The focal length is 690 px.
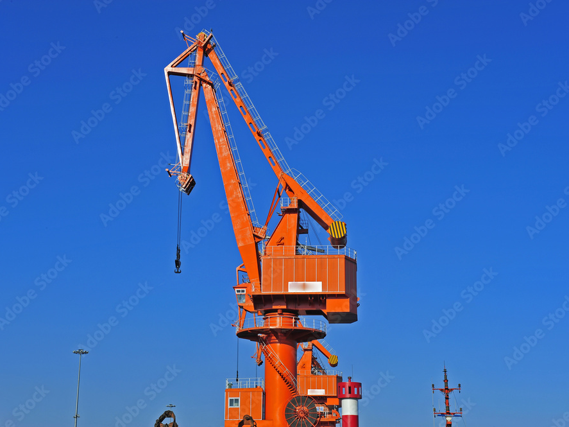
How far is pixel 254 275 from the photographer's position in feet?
230

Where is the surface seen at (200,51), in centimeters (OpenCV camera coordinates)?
(-912, -1761, 7498)

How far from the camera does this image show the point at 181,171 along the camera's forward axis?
7159 cm

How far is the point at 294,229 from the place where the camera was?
70701 mm

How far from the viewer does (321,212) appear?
70.9 metres

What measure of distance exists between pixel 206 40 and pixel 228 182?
1586 cm

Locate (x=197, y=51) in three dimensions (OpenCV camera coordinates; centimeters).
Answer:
(-948, -1757, 7510)

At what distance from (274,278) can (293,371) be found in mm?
9306

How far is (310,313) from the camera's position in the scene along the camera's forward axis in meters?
68.7

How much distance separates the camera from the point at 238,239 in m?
71.6

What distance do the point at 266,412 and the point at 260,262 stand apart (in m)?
14.7

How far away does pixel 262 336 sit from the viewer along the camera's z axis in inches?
2745

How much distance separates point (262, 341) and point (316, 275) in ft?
29.4

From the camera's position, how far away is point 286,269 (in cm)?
6807

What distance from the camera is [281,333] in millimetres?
68188

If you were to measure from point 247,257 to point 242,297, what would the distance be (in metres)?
4.07

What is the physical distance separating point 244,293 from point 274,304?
12.8 ft

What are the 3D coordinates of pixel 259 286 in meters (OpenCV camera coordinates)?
(-2.51, 7.26, 69.23)
